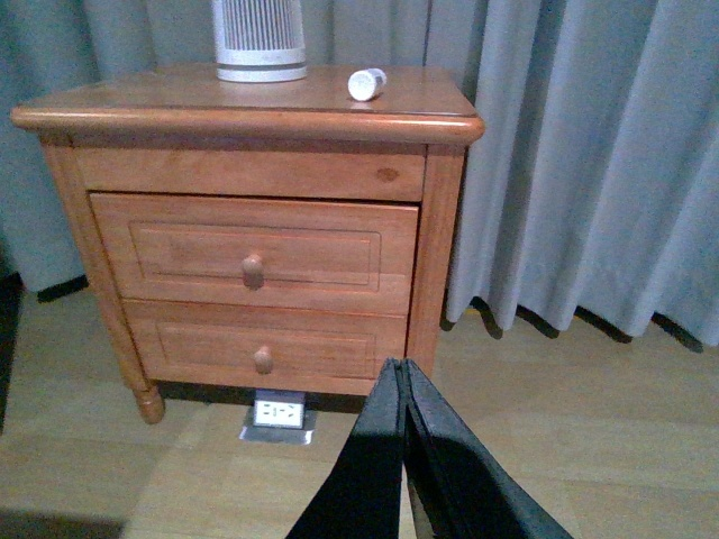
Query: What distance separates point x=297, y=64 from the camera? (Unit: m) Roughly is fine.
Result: 0.62 meters
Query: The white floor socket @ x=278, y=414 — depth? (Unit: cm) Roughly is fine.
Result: 72 centimeters
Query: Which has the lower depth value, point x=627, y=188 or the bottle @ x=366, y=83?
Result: the bottle @ x=366, y=83
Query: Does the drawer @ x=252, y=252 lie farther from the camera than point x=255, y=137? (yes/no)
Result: yes
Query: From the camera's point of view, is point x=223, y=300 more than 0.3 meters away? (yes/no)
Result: yes
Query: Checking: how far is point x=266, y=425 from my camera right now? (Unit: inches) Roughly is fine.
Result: 29 inches
